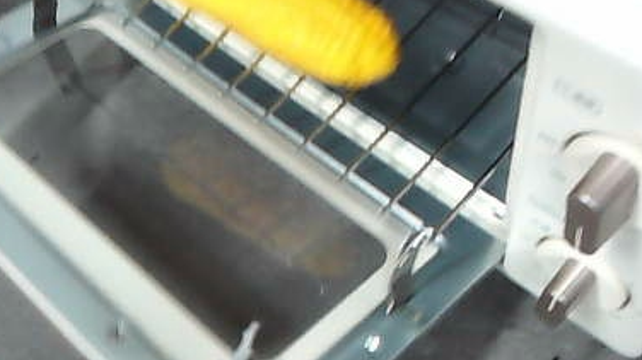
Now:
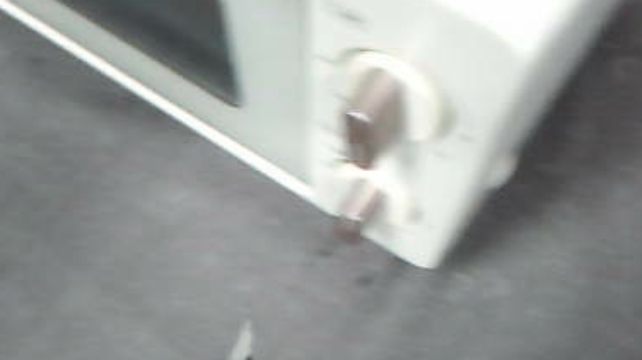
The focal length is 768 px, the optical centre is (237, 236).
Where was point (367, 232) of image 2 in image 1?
[571, 315]
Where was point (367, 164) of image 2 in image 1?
[584, 248]
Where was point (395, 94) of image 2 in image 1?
[627, 181]
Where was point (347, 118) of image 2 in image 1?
[568, 200]
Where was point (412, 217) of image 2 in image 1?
[622, 304]
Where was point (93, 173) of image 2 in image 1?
[281, 221]
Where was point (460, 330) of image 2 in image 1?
out of view
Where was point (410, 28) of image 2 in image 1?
out of view
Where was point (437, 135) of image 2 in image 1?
out of view
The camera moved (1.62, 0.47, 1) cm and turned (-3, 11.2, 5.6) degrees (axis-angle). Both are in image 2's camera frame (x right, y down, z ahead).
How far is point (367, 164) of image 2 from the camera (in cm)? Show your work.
Same point in image 1: (584, 248)
Lens distortion: small
Corrected for the turn = (584, 248) rotated by (3, -11.2, -5.6) degrees = (414, 183)
Parallax in x = 414 - 367 = 47 px
Pixels from centre = 414 - 237 = 177 px
Depth = (focal length · move right - pixels from centre · move ahead) / parallax = (768 · 1.62 - 177 · 1) / 47 = (1244.16 - 177) / 47 = 1067.16 / 47 = 22.7 cm
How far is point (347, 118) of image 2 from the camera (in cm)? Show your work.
Same point in image 1: (568, 200)
Lens distortion: small
Corrected for the turn = (568, 200) rotated by (3, -11.2, -5.6) degrees = (397, 140)
Parallax in x = 397 - 347 = 50 px
Pixels from centre = 397 - 237 = 160 px
Depth = (focal length · move right - pixels from centre · move ahead) / parallax = (768 · 1.62 - 160 · 1) / 50 = (1244.16 - 160) / 50 = 1084.16 / 50 = 21.7 cm
